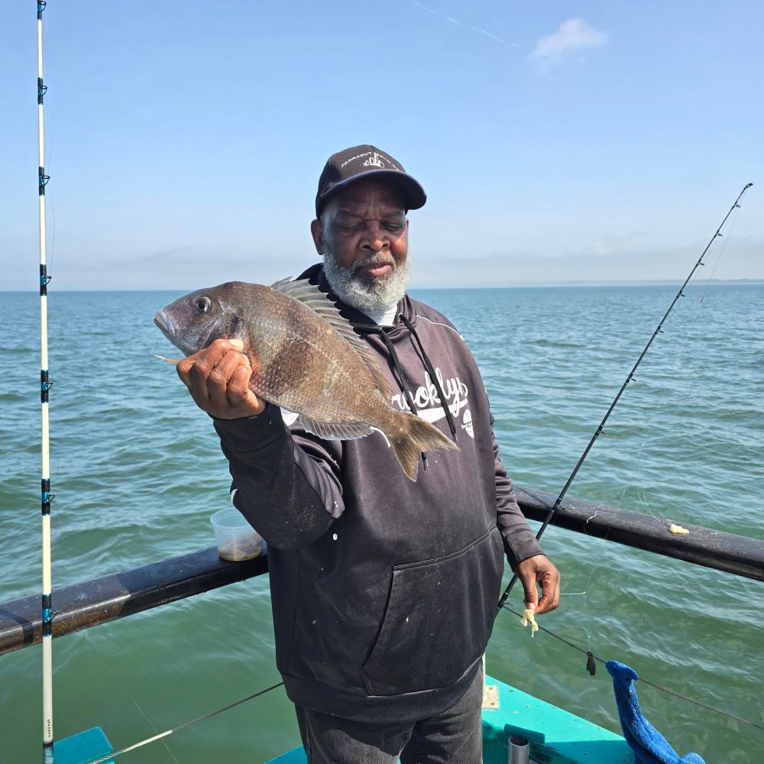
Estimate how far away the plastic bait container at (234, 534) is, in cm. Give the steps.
Opposite edges: (231, 507), (244, 561)
True span ≈ 23.0 cm
Span in the image = √((244 − 231)² + (561 − 507)²) = 56 px
Focal length ≈ 600 px
Depth = focal length × true span ÷ span in the image = 600 × 23.0 ÷ 56 = 246.4 cm
